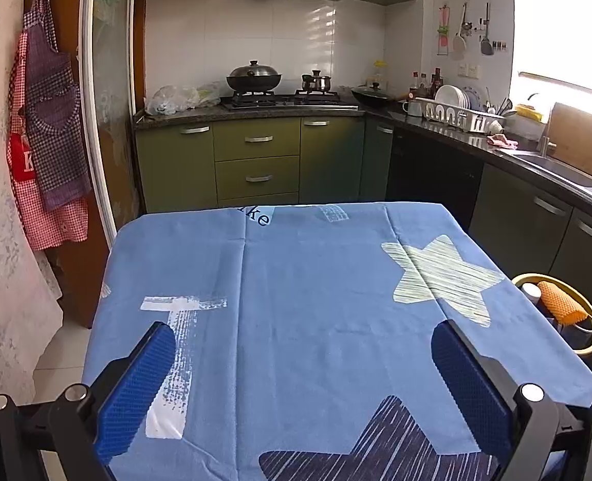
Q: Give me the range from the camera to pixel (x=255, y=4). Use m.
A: 1.60 m
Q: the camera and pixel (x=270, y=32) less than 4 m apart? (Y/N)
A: Y
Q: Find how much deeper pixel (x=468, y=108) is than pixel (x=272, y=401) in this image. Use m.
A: 1.13 m
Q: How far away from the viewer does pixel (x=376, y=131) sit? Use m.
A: 1.61 m
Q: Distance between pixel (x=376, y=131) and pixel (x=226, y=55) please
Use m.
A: 1.06 m
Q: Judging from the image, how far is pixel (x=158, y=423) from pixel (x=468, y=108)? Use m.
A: 1.80 m
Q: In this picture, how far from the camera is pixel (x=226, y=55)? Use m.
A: 1.72 m
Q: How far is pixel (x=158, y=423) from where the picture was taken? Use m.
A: 0.24 m
